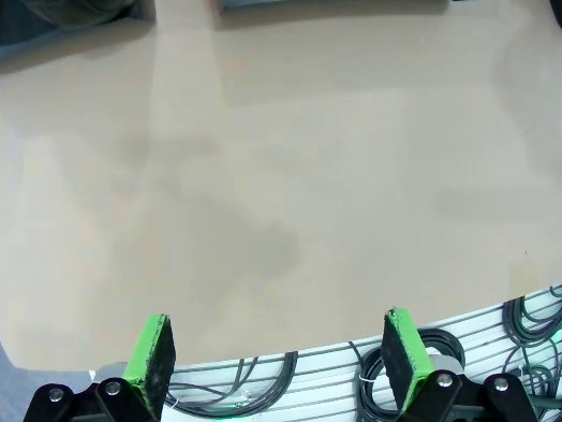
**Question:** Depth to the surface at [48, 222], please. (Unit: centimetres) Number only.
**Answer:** 32.8

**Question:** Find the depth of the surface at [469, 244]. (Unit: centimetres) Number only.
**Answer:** 36.1

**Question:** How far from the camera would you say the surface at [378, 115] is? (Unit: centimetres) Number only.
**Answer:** 33.3

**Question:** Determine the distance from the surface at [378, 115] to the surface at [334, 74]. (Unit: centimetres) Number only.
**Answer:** 5.3

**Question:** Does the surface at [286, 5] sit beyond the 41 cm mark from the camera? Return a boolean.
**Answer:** false

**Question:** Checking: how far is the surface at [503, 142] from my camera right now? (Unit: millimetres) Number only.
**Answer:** 346

